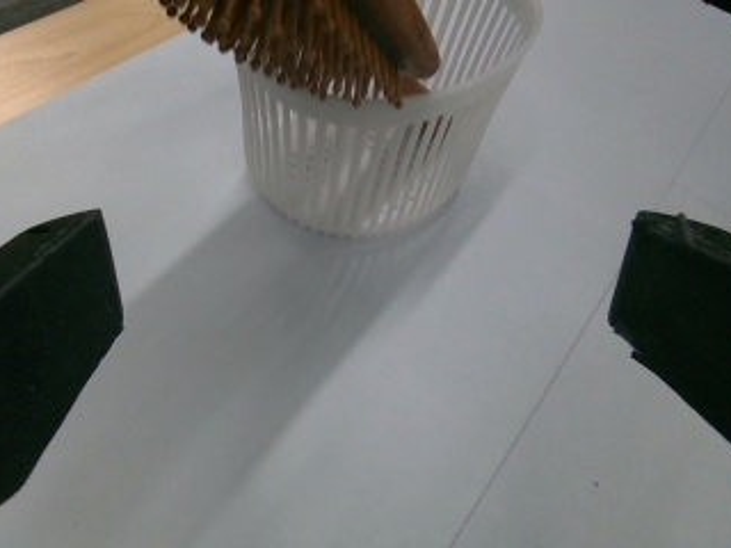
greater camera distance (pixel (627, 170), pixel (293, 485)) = pixel (627, 170)
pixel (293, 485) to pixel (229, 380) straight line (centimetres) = 5.0
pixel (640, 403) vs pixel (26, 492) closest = pixel (26, 492)
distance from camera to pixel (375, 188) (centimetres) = 21.5
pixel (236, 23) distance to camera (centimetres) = 12.6
